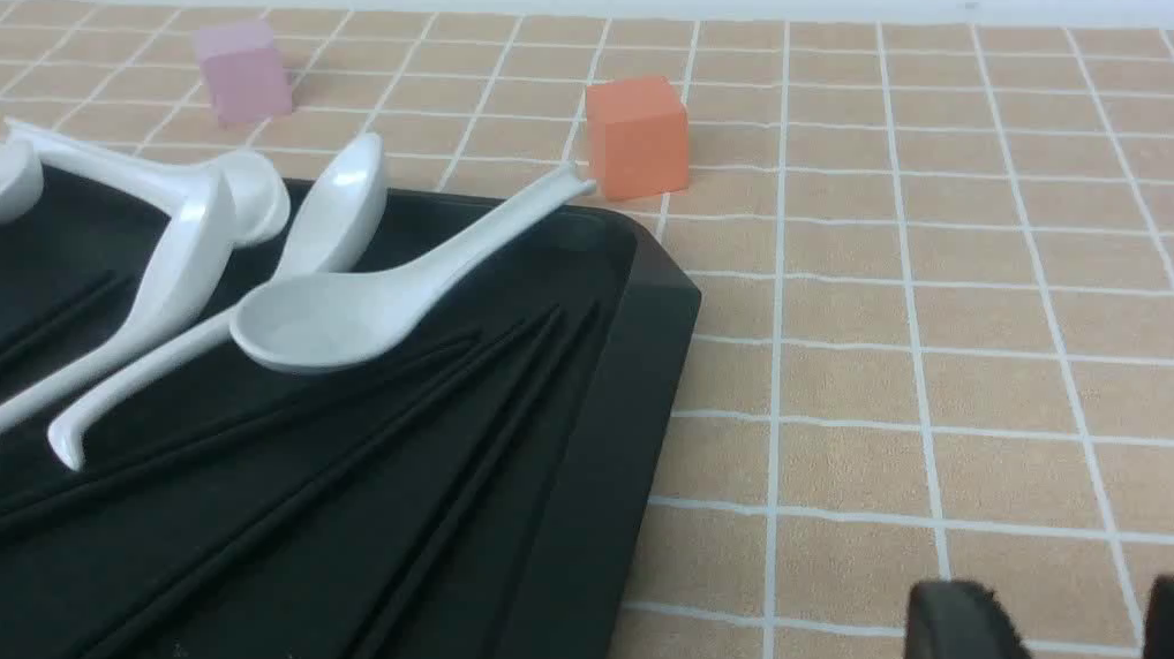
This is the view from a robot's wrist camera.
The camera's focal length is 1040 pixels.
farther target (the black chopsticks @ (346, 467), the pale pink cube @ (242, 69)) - the pale pink cube
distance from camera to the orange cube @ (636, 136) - 44.5 centimeters
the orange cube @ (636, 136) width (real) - 4.4 centimeters
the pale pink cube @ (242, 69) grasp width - 4.1 centimeters
